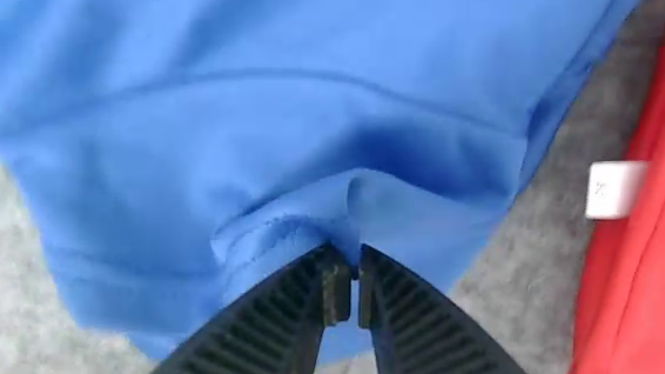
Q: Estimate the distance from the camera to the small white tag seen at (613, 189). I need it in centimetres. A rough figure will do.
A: 14 cm.
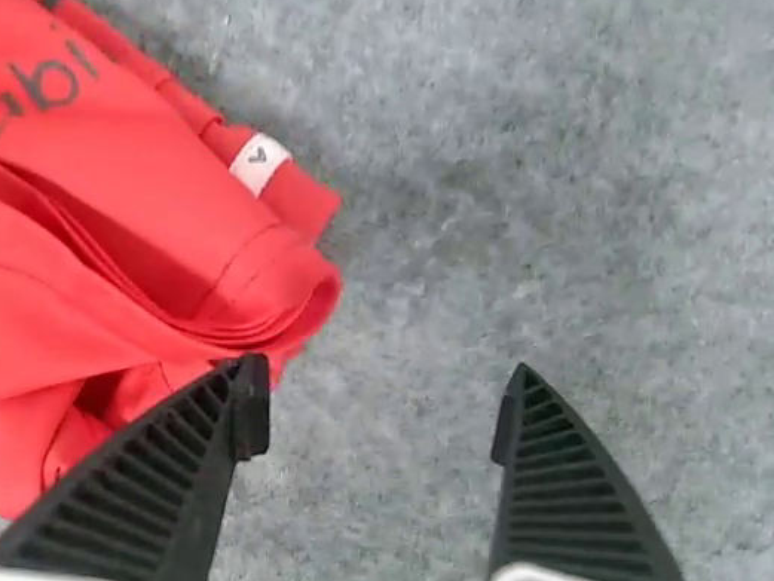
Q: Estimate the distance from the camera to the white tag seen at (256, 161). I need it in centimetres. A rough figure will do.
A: 18 cm.
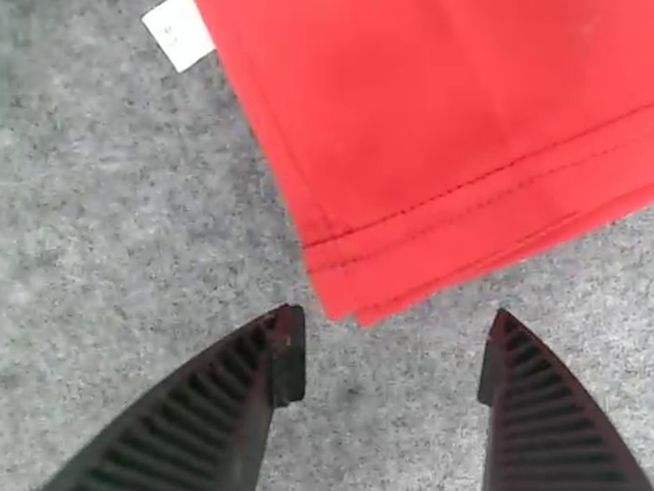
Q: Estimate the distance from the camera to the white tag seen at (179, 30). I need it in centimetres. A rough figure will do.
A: 14 cm.
